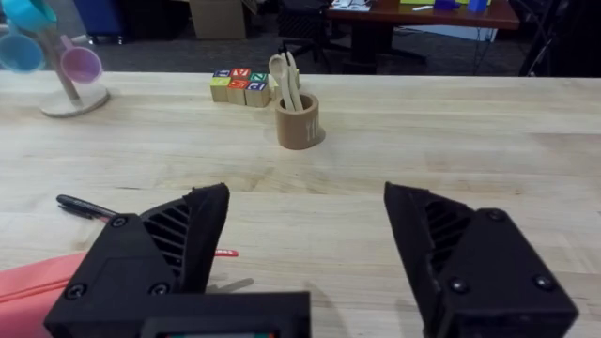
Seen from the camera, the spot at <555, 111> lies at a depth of 53.0 centimetres.
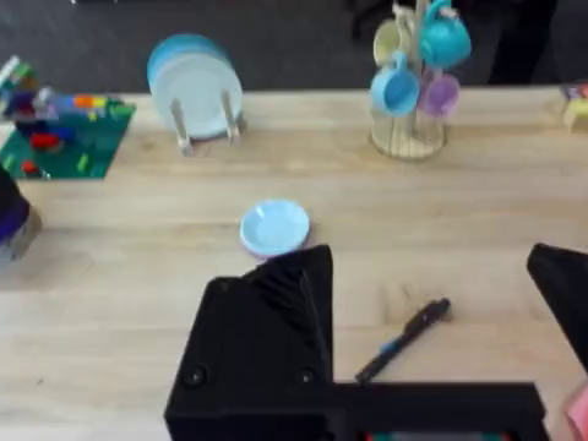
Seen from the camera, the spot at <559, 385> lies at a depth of 39.2 centimetres.
